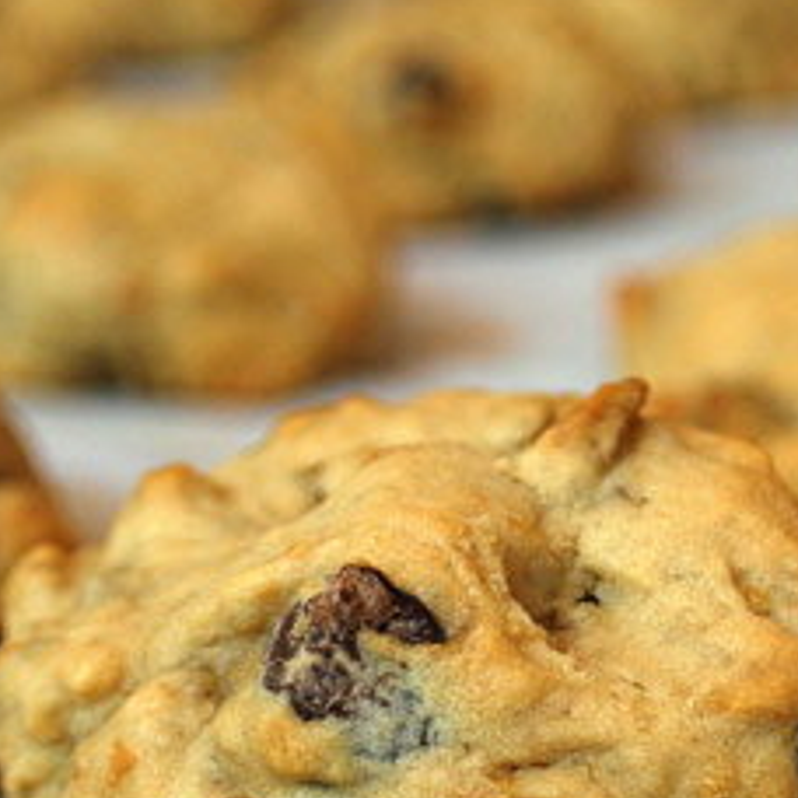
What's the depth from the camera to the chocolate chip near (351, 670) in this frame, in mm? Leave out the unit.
222
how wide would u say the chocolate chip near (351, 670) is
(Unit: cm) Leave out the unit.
1.1
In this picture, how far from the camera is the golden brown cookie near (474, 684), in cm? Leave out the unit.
22.0
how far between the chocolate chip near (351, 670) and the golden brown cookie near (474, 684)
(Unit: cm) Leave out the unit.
0.8
